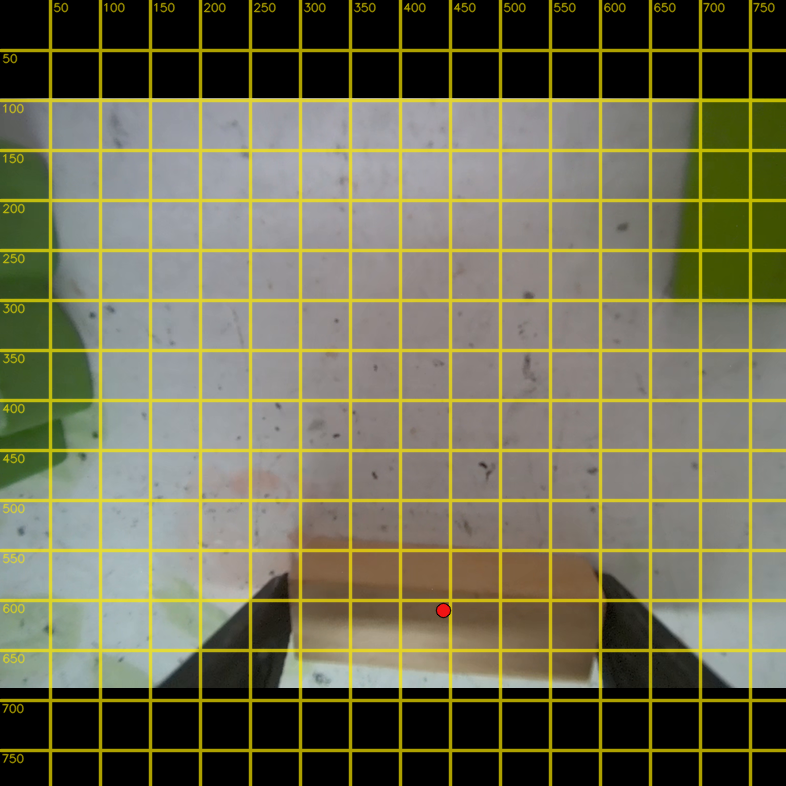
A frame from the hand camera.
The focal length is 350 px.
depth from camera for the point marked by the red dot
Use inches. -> About 3.2 inches
